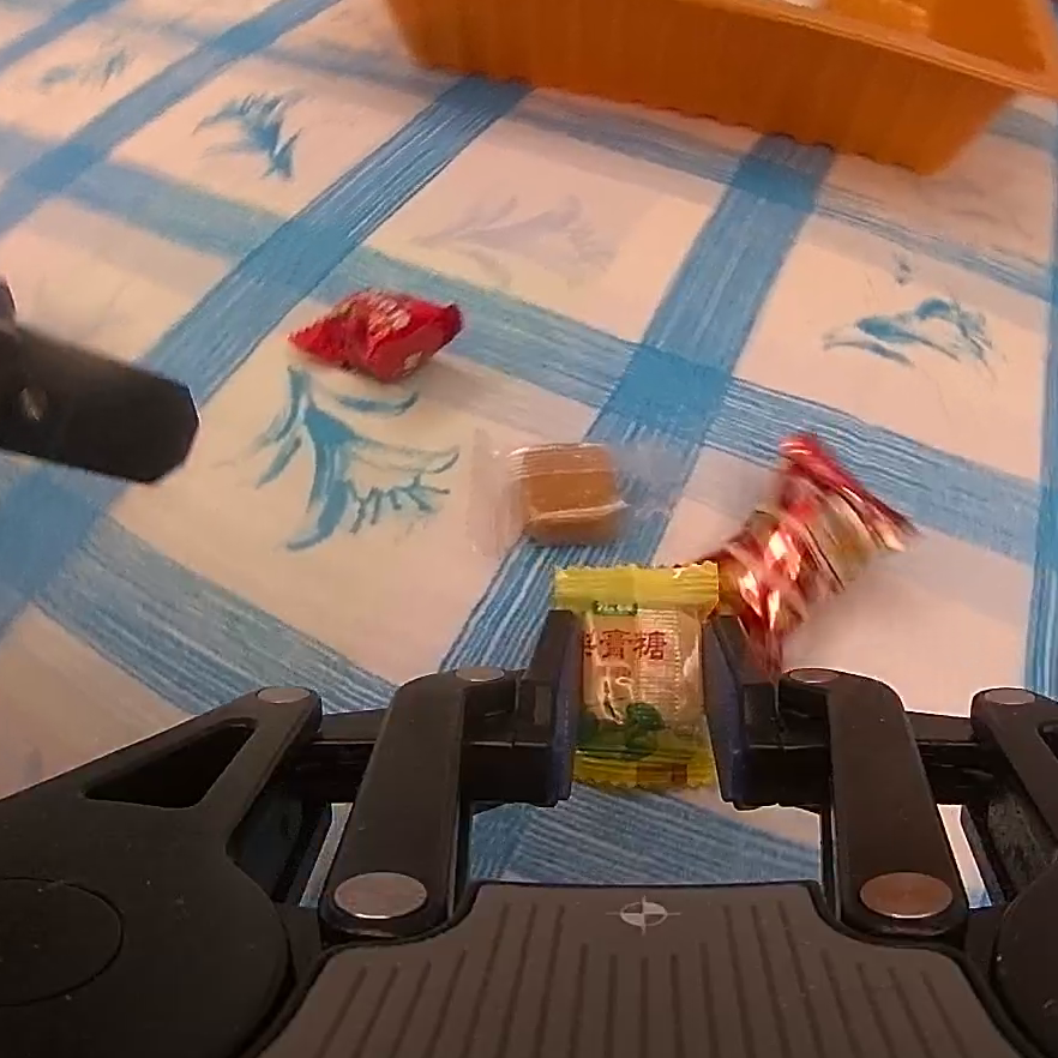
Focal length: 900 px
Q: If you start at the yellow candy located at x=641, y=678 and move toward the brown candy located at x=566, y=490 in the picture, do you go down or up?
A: up
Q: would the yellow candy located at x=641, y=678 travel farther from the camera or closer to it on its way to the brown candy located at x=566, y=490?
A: farther
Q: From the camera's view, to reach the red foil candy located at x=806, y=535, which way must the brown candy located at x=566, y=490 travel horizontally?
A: right
